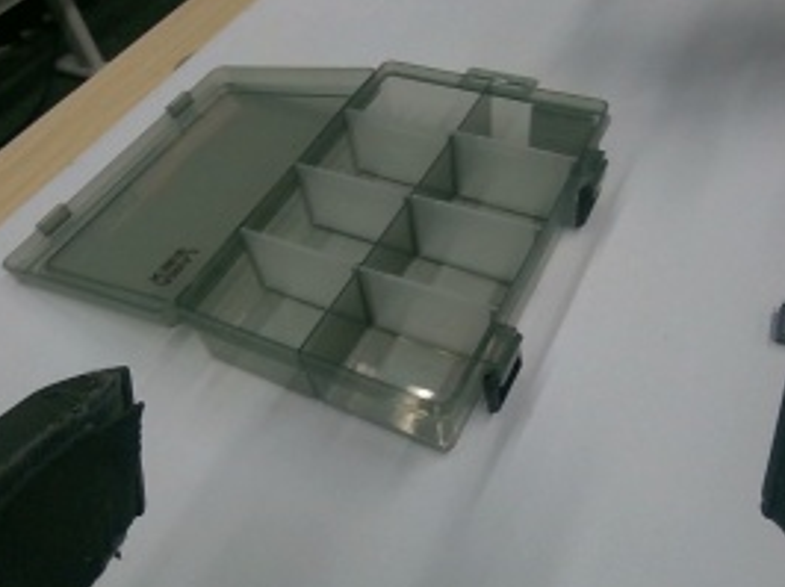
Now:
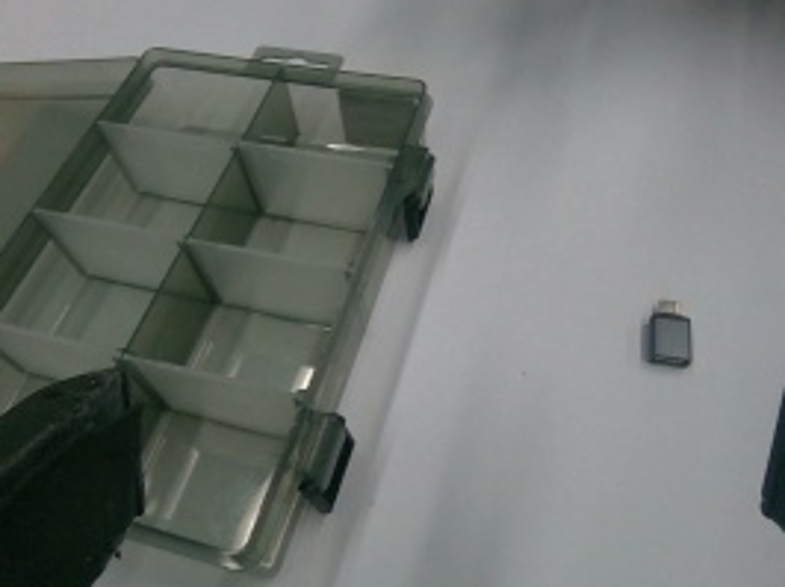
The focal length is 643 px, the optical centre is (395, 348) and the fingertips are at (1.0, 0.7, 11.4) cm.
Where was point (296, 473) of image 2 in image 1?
[485, 364]
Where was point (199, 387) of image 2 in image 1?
[412, 298]
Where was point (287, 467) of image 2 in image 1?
[479, 359]
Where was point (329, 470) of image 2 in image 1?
[506, 372]
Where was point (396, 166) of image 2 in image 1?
[579, 162]
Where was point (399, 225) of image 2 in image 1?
[572, 211]
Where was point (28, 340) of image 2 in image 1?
[284, 251]
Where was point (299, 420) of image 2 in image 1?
[491, 326]
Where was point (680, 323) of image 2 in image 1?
out of view
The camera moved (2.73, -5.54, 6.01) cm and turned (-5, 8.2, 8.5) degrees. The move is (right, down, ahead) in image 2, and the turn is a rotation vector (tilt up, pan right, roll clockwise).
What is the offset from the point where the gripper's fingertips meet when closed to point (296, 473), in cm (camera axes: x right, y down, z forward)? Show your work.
Same point in image 1: (485, 364)
Lens distortion: small
With the camera's turn undone = (485, 364) rotated by (5, -8.2, -8.5) degrees = (390, 301)
Shift in y = 301 − 473 = -172 px
Pixels from centre = 301 − 348 = -47 px
Depth = (focal length × move down − pixels from centre × move ahead) / shift = (643 × (-5.54) − (-47) × 6.01) / (-172) = (-3562.22 − (-282.47)) / (-172) = -3279.75 / (-172) = 19.1 cm
Right of the camera = (x − centre x) × depth / focal length = (296 − 395) × 19.1 / 643 = -2.9 cm
Down from the camera = (y − centre y) × depth / focal length = (473 − 348) × 19.1 / 643 = 3.7 cm
Offset = (right, down, depth) − fingertips = (-2.9, 3.7, 19.1) − (1.0, 0.7, 11.4) = (-3.9, 3.0, 7.7) cm
Would the fingertips close on that exact spot? no
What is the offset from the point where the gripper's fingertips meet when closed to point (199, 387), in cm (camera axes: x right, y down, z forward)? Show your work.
Same point in image 1: (412, 298)
Lens distortion: small
With the camera's turn undone = (412, 298) rotated by (5, -8.2, -8.5) degrees = (308, 245)
Shift in y = 245 − 387 = -142 px
Pixels from centre = 245 − 348 = -103 px
Depth = (focal length × move down − pixels from centre × move ahead) / shift = (643 × (-5.54) − (-103) × 6.01) / (-142) = (-3562.22 − (-619.03)) / (-142) = -2943.19 / (-142) = 20.7 cm
Right of the camera = (x − centre x) × depth / focal length = (199 − 395) × 20.7 / 643 = -6.3 cm
Down from the camera = (y − centre y) × depth / focal length = (387 − 348) × 20.7 / 643 = 1.3 cm
Offset = (right, down, depth) − fingertips = (-6.3, 1.3, 20.7) − (1.0, 0.7, 11.4) = (-7.3, 0.6, 9.3) cm
Would the fingertips close on that exact spot? no
